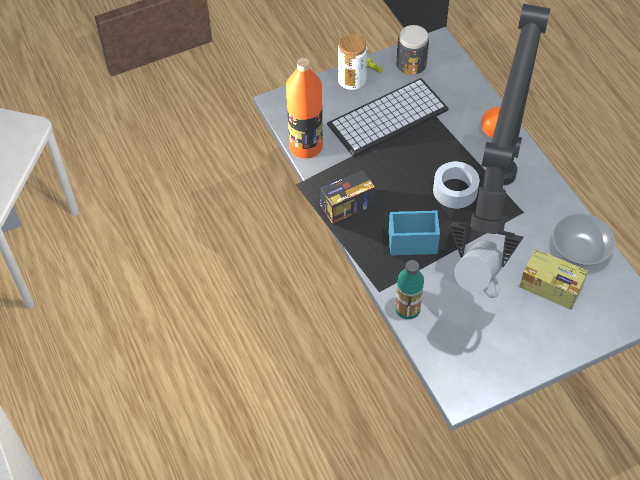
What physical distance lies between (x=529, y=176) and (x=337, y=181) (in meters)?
0.503

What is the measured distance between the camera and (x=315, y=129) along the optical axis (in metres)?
2.745

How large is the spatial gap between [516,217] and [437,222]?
0.236 meters

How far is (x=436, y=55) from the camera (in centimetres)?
303.0

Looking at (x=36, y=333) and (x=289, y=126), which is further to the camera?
(x=36, y=333)

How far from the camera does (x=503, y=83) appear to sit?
401.2 cm

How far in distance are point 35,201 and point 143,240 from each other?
0.420 m

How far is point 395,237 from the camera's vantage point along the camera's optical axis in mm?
2590

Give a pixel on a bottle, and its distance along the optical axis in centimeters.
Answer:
[409,291], 244.9 centimeters

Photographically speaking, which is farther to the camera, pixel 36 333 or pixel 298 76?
pixel 36 333

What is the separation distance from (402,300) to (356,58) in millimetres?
722

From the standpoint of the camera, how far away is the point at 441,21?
12.737ft

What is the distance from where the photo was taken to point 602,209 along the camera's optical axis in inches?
144.98

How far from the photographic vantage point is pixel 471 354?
249.6cm

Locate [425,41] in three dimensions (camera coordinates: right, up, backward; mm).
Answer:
(281, 529, -2904)

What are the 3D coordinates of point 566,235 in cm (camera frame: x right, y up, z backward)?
(60.4, 1.1, -266.8)

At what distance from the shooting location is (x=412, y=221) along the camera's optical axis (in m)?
2.648

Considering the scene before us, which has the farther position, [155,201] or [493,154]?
[155,201]
